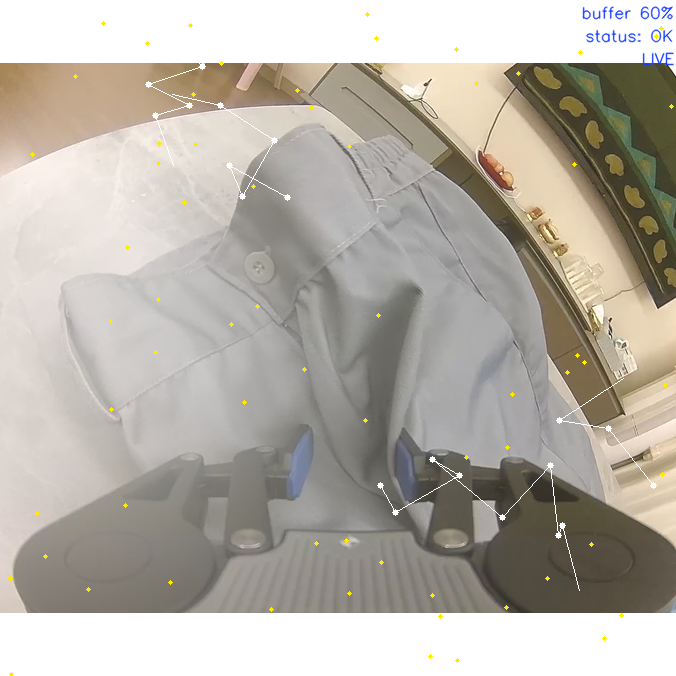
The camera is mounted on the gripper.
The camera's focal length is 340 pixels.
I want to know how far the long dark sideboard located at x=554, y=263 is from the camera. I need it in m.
1.35m.
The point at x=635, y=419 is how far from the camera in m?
1.40m.
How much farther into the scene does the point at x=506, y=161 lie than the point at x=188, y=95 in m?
0.28m.
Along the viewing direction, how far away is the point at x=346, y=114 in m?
1.29m.
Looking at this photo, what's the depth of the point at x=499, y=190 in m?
1.29m.
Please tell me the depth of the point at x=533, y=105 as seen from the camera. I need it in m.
1.12m.
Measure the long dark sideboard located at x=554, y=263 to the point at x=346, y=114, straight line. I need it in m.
1.16m.
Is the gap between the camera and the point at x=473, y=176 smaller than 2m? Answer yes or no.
Yes.
